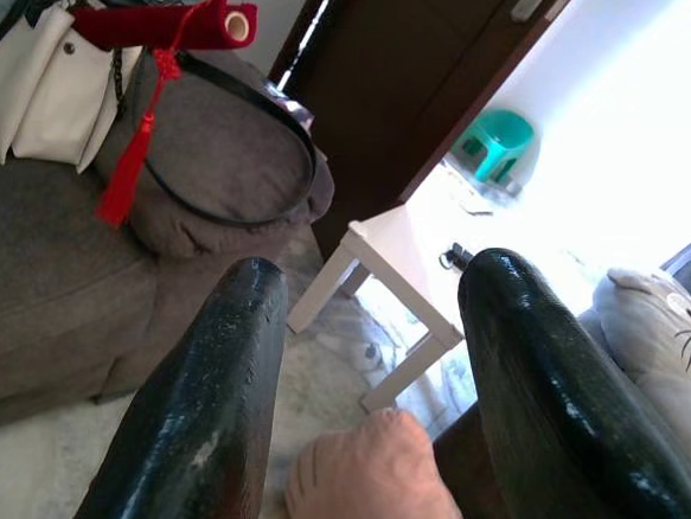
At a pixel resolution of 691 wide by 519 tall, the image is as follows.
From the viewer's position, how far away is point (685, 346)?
72.3 cm

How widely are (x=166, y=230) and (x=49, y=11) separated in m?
0.26

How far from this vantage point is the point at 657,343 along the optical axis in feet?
2.35

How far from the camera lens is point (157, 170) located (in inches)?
21.43

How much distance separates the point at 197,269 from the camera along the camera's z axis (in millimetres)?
657

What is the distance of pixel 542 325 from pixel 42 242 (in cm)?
56.1

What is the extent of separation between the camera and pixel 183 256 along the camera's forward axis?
57.1cm

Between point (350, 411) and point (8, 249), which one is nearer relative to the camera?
point (8, 249)

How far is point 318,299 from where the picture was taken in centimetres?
118.8

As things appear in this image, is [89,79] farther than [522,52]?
No

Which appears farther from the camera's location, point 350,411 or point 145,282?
point 350,411

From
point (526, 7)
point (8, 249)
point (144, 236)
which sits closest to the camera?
point (8, 249)

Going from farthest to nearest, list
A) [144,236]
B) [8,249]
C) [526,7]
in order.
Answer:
[526,7], [144,236], [8,249]

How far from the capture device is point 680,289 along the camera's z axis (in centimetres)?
82.9

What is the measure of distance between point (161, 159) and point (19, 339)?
243 millimetres

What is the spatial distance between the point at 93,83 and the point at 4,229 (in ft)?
0.61

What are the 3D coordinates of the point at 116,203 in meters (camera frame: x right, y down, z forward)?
(-0.225, -0.055, 0.465)

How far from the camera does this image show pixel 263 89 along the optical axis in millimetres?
730

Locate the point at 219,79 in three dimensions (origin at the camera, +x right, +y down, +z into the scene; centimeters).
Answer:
(-17.2, -24.6, 64.8)

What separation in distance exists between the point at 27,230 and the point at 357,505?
58.7 cm

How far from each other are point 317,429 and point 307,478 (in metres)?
0.25

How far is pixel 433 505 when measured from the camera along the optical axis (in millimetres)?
706

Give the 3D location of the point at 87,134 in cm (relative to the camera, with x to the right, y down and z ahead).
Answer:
(-31.3, -15.2, 57.1)
